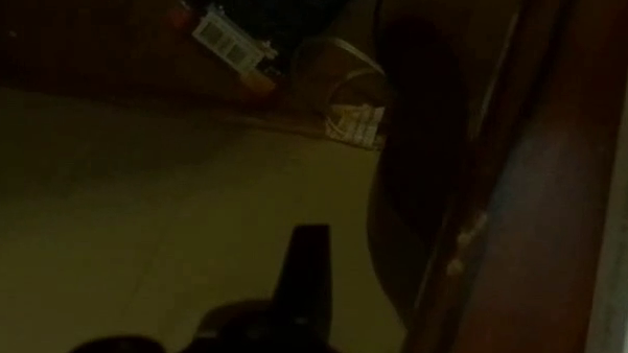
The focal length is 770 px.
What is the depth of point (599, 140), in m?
0.165
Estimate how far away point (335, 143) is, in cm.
68.7
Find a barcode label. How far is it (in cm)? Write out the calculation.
Position in the image: (217, 33)
Edges: (201, 19), (254, 66)
Span in the image = sqrt((254 - 201)**2 + (66 - 19)**2) = 71 px
Physical span ~ 5.9 cm
Depth = focal length * physical span / span in the image = 770 * 5.9 / 71 = 64.0 cm
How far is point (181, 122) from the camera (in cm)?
66.1
